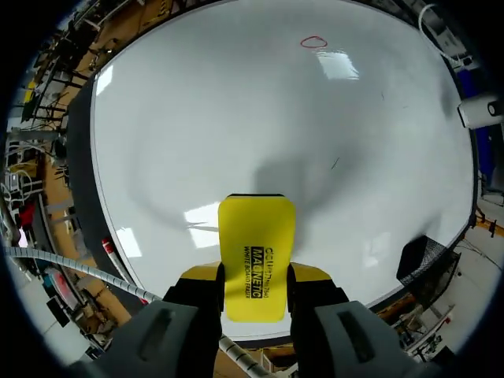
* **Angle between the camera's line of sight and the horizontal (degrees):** 81 deg
